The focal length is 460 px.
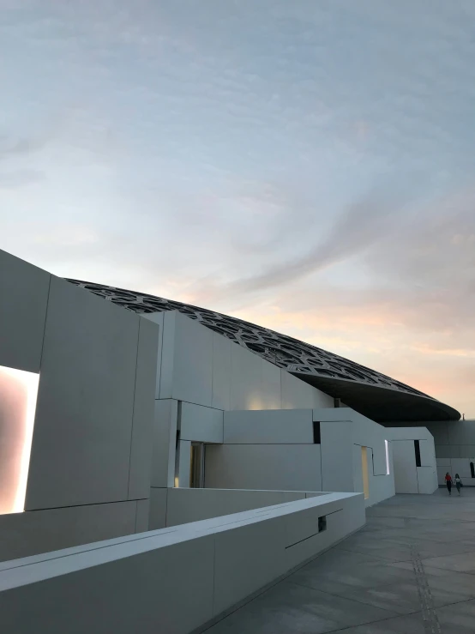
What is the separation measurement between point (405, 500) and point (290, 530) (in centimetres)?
1931

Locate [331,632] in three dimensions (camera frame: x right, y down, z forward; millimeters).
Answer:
(917, 3082, 4531)

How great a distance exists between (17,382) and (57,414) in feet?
3.60

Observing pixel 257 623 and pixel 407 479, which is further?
pixel 407 479

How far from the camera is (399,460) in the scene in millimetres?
31594

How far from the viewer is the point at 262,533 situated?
6074 mm

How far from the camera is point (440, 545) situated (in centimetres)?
998

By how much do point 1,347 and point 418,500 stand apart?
22.3 m

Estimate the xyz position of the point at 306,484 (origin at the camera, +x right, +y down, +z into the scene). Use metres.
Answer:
(2.74, 6.63, 18.39)

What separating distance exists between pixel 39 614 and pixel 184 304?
47681 mm

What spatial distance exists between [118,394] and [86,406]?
1.11 meters

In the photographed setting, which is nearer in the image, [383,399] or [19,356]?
[19,356]

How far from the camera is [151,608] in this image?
3873 millimetres

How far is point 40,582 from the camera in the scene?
3051mm

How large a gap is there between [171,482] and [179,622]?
1343cm

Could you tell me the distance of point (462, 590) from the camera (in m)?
6.21

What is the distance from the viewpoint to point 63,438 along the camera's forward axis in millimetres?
9625

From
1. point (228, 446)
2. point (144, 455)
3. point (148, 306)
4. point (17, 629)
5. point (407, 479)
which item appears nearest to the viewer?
point (17, 629)

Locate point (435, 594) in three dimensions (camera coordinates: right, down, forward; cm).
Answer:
(254, 356, 595)

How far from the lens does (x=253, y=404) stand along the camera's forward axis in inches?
955

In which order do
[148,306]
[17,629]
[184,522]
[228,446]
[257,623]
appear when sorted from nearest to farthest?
[17,629] < [257,623] < [184,522] < [228,446] < [148,306]

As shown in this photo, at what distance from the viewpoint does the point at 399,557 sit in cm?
841
